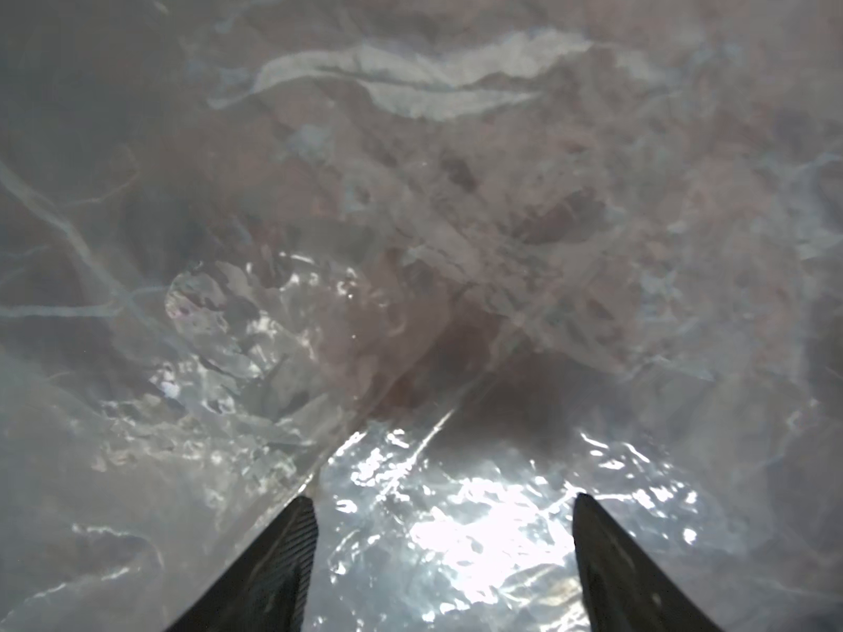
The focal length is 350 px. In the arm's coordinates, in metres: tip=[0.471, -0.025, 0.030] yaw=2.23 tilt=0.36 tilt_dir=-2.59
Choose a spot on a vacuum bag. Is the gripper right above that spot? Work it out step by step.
Vacuum bag: at (487, 525)
Where the gripper would land: (443, 486)
Error right in the picture ≈ 0.014 m
Error up in the picture ≈ -0.012 m
Picture right, in the arm's axes = (cos(yaw), sin(yaw)) = (cos(2.23), sin(2.23)) = (-0.612, 0.790)
Picture up, in the arm's axes = (-sin(yaw), cos(yaw)) = (-0.790, -0.612)
Move = error right × picture right + error up × picture up = 0.014 × (-0.612, 0.790) + (-0.012) × (-0.790, -0.612) = (0.001, 0.018) m
Target = tip + move = (0.471, -0.025) + (0.001, 0.018) = (0.472, -0.007) m
Length of the move = √(0.001² + 0.018²) = 0.018 m
Lined up (within 0.02 m)? 0.018 < 0.02, so yes
